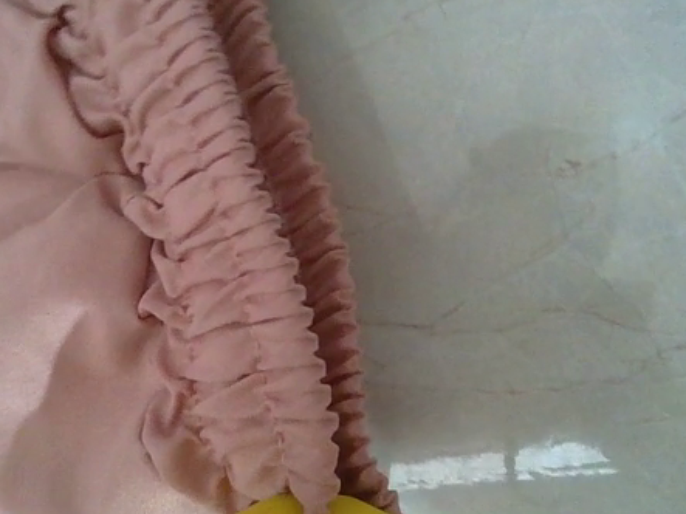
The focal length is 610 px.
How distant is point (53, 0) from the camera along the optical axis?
129 mm

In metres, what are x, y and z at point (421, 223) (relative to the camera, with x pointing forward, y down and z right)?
(0.133, -0.007, 0.017)

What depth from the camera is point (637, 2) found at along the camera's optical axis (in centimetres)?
11.8

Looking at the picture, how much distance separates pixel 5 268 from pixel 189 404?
57mm

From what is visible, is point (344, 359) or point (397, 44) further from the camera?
point (397, 44)

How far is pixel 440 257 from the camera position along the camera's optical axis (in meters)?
0.133

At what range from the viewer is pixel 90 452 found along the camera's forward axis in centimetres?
12.8

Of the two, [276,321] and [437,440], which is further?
[437,440]

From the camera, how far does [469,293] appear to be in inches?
5.19

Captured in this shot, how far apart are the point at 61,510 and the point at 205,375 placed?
60 mm

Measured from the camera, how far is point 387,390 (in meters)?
0.139

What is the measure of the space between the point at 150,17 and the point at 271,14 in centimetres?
3.4

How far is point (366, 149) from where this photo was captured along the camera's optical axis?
0.441 feet

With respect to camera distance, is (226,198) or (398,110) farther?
(398,110)

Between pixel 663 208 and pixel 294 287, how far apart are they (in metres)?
0.074

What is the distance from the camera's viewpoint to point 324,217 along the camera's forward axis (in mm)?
114

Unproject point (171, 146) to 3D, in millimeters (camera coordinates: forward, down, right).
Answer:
(105, -19, -30)

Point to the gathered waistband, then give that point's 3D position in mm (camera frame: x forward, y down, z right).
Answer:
[233,332], at (98, 12, -18)
